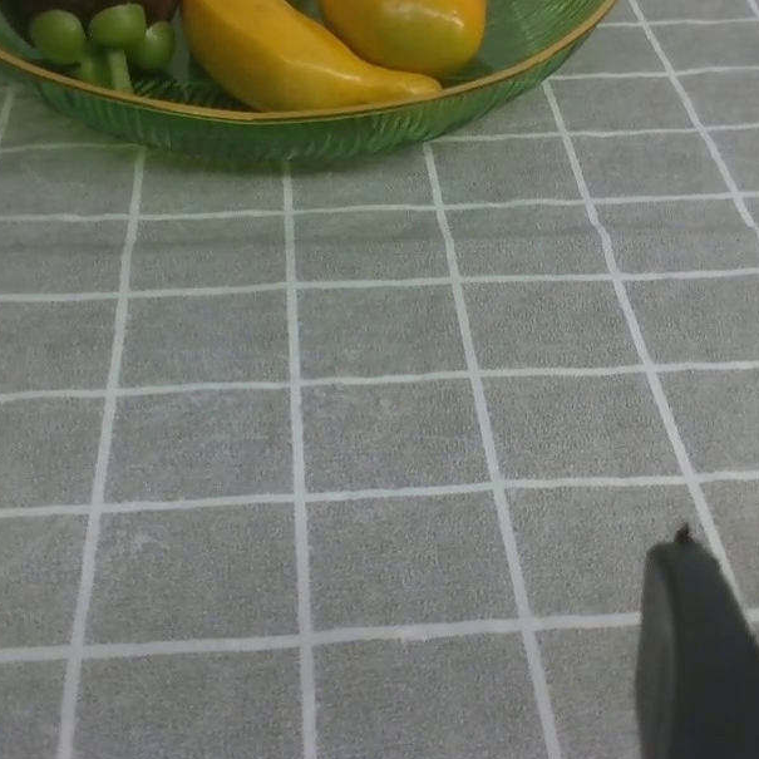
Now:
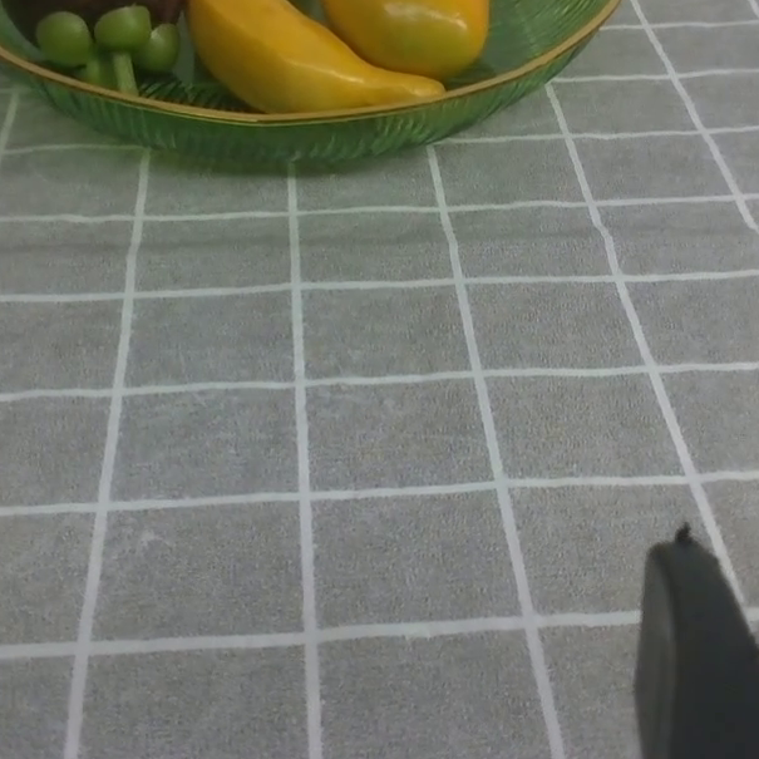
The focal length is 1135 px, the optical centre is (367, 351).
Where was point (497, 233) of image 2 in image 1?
[494, 232]
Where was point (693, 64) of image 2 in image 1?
[690, 62]
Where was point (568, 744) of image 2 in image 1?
[565, 747]
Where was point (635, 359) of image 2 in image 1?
[632, 358]
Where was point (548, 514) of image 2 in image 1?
[545, 515]
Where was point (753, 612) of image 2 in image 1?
[752, 614]
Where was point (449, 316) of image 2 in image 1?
[446, 316]
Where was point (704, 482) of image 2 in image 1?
[702, 482]
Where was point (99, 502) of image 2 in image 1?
[93, 504]
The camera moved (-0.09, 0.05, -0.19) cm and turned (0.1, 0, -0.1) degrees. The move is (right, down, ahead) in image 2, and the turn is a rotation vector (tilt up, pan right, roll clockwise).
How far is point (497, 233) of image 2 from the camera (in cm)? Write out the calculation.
Match in image 1: (494, 232)
Lens distortion: small
Corrected for the turn = (494, 232) rotated by (-0.1, 0, 0.1) degrees = (494, 234)
Parallax in x = 494 - 497 = -3 px, too small to triangulate
Depth ≈ 34.9 cm
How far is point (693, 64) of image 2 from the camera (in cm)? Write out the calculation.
Match in image 1: (690, 62)
Lens distortion: small
Corrected for the turn = (690, 62) rotated by (-0.1, 0, 0.1) degrees = (690, 65)
Parallax in x = 690 - 693 = -3 px, too small to triangulate
Depth ≈ 42.7 cm
